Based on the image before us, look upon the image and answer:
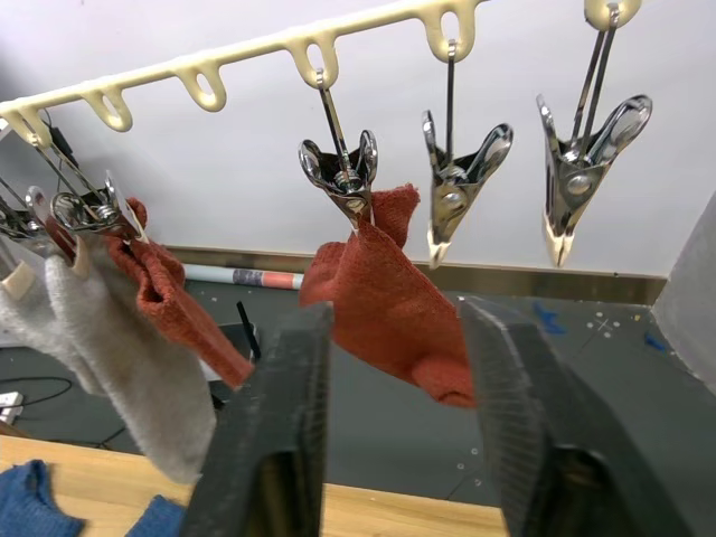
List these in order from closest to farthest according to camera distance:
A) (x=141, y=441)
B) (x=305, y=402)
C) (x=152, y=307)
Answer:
(x=305, y=402) < (x=152, y=307) < (x=141, y=441)

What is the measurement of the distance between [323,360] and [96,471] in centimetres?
35.1

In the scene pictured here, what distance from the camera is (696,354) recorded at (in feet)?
3.248

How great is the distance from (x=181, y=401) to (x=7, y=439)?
199 millimetres

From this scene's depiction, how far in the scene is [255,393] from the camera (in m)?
0.067

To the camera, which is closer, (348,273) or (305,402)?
(305,402)

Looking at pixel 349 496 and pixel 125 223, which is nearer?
pixel 125 223

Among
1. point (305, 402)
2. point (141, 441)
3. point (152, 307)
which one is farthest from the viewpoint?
point (141, 441)

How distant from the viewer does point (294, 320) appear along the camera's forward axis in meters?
0.086

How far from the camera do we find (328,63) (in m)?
0.180

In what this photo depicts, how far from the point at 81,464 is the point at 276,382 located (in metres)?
0.362

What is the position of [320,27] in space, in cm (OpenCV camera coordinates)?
(-1.5, -9.3, 16.8)

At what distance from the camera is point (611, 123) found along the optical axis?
0.181m

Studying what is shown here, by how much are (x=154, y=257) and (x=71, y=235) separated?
39 mm

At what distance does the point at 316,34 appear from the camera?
0.169 m

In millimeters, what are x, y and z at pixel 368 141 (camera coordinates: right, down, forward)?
(4, -59, 207)

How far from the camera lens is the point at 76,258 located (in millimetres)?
203

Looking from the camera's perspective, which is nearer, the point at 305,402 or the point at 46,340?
the point at 305,402

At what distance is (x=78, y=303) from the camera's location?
0.206 m

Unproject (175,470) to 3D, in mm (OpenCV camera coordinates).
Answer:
(-125, 138, 293)

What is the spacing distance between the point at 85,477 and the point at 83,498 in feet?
0.051

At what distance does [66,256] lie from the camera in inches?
7.88

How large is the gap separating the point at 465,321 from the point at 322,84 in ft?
0.431
